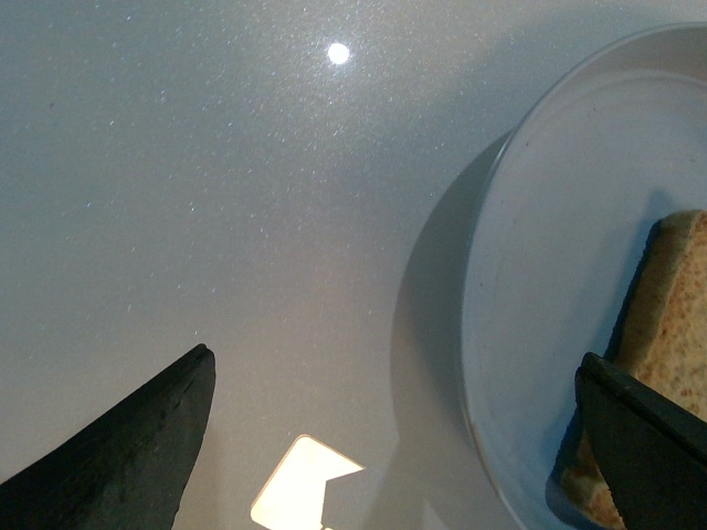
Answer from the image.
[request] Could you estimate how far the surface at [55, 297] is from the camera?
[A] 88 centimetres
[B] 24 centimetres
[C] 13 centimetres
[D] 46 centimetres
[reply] [C] 13 centimetres
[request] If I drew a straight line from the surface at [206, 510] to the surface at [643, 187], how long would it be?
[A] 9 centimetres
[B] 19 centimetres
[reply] [B] 19 centimetres
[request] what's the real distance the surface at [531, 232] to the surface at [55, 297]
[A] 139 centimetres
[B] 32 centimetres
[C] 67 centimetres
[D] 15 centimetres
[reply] [D] 15 centimetres
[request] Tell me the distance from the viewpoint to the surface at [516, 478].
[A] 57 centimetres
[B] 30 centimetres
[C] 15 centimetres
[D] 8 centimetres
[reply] [C] 15 centimetres
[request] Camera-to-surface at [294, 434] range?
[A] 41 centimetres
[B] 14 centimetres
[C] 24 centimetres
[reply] [B] 14 centimetres
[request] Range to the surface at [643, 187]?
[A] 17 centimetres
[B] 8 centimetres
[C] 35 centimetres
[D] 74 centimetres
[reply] [A] 17 centimetres
